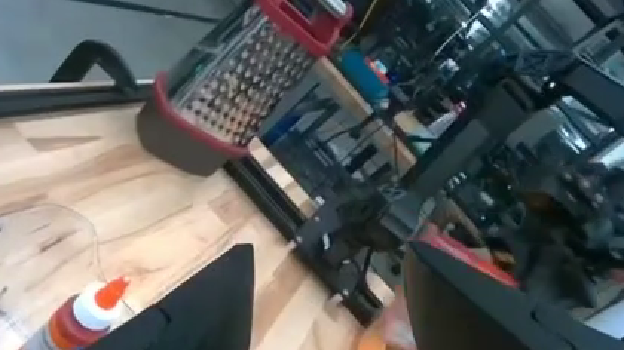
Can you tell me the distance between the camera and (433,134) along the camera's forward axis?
2.334 m

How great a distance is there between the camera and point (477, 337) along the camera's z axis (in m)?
0.075

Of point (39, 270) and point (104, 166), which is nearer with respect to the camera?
point (39, 270)

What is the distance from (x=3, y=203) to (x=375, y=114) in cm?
174.2

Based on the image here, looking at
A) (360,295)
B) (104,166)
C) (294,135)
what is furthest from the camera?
(294,135)

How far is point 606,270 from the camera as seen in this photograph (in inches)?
15.03

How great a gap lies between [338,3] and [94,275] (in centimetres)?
43.2

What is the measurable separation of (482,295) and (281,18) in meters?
0.539

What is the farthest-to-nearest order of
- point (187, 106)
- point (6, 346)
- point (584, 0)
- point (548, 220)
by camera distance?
point (584, 0)
point (187, 106)
point (548, 220)
point (6, 346)

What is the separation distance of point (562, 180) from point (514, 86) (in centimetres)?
29.2

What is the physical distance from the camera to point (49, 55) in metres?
2.171

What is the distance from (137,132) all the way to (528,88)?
544mm

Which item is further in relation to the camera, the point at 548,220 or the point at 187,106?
the point at 187,106

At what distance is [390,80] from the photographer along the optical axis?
2461 millimetres

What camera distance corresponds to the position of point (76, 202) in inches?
19.36

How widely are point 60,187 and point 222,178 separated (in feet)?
0.954

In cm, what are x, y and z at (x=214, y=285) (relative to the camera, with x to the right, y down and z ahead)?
(-1.7, 1.9, 8.1)

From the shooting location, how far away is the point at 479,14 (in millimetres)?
4097

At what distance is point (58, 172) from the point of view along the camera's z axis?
0.499 meters

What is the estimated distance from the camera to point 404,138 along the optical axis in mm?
2144

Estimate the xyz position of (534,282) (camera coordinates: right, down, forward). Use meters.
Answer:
(0.188, 0.091, 0.414)

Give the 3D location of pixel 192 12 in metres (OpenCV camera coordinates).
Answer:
(-1.045, -1.415, 4.142)

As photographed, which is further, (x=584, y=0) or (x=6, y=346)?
(x=584, y=0)
